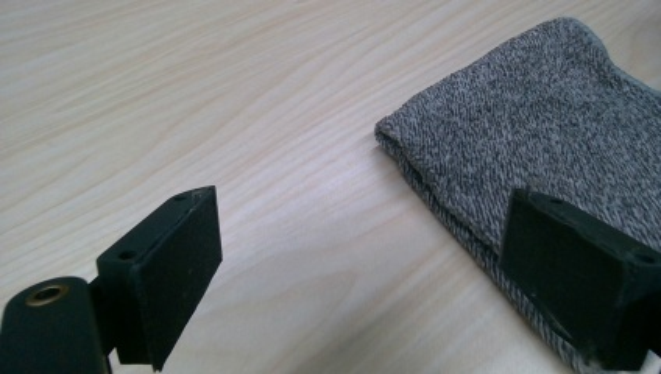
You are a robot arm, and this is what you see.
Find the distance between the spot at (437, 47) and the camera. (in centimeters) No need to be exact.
23 cm.

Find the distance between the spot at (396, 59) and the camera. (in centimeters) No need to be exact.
22 cm.

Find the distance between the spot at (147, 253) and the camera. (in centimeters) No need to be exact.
7 cm.

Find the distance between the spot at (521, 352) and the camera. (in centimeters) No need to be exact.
14 cm.

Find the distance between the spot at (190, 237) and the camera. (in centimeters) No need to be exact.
8 cm.

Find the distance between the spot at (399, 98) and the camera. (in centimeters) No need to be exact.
21 cm.

